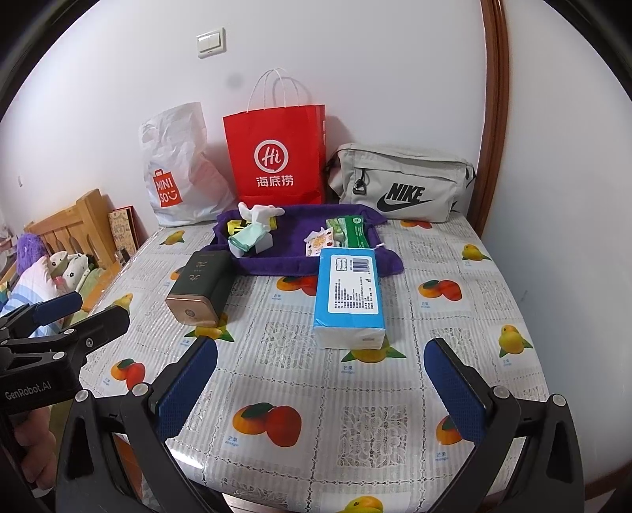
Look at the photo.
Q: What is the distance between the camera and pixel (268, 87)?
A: 51.6 centimeters
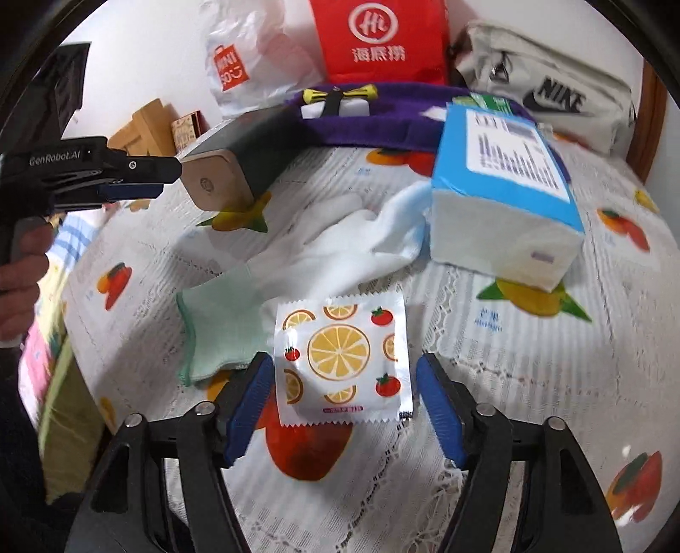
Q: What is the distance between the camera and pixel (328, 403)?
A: 11.2 centimeters
